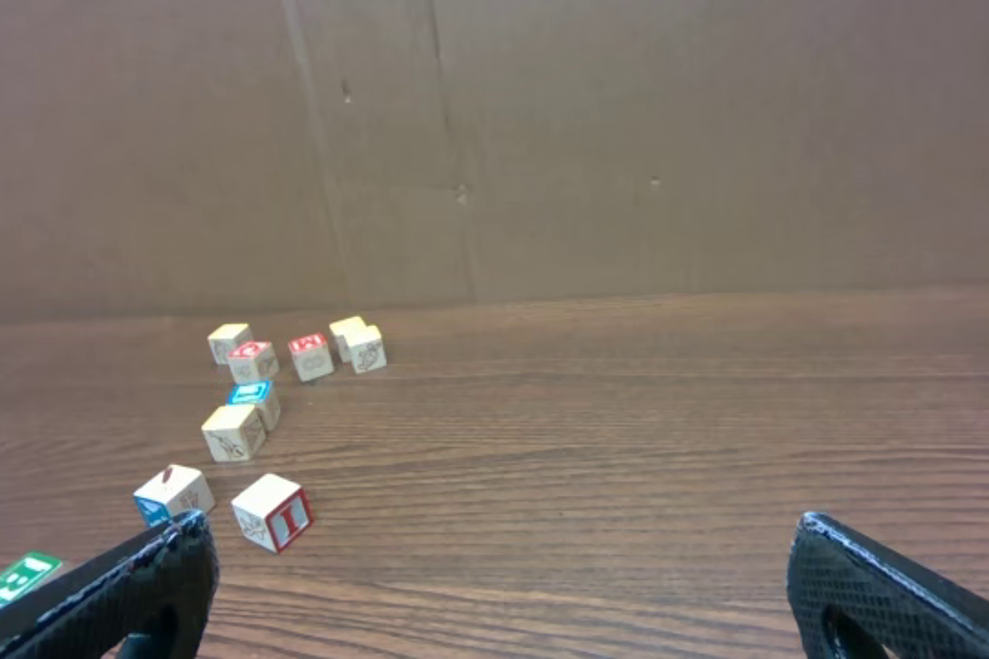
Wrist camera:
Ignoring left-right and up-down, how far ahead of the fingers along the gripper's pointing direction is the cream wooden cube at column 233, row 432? The forward distance from the fingertips along the gripper's pointing direction to the cream wooden cube at column 233, row 432 is 28.6 centimetres.
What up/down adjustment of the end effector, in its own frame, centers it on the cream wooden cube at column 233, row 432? The TCP, moving up or down in the gripper's frame to center on the cream wooden cube at column 233, row 432, needs to go 17.7 centimetres down.
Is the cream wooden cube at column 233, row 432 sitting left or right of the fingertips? Measured against the claw, the cream wooden cube at column 233, row 432 lies left.
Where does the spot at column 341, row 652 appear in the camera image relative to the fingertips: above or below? The spot at column 341, row 652 appears below the fingertips in the camera image.
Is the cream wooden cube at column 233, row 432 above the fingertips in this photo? Yes.
